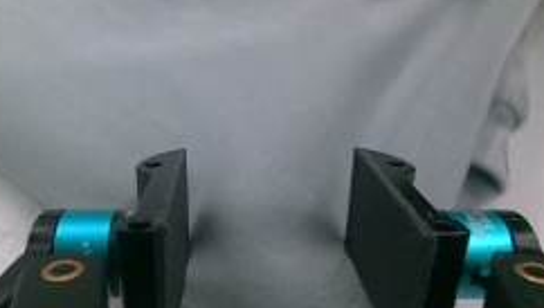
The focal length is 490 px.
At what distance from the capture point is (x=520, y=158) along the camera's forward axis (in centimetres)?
15.1

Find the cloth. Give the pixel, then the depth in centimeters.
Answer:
[291,297], 9.5 centimeters

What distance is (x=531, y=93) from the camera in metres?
0.17

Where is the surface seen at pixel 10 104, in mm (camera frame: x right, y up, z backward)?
(-65, 12, -116)

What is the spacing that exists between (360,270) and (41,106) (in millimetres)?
85

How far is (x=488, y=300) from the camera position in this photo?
0.242 feet

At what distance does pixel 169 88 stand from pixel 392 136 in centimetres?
5.8

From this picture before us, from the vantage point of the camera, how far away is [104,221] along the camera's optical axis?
0.259 feet

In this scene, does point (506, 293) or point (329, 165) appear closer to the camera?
point (506, 293)

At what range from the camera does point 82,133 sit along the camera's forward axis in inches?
4.49

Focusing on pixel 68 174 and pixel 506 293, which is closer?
pixel 506 293

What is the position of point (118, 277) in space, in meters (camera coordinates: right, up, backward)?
(-0.025, -0.020, -0.077)

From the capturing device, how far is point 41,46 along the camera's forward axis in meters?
0.13

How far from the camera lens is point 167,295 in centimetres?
7.6

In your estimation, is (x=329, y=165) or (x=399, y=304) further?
(x=329, y=165)

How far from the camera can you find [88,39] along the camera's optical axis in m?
0.13

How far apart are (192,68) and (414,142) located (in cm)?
6.0
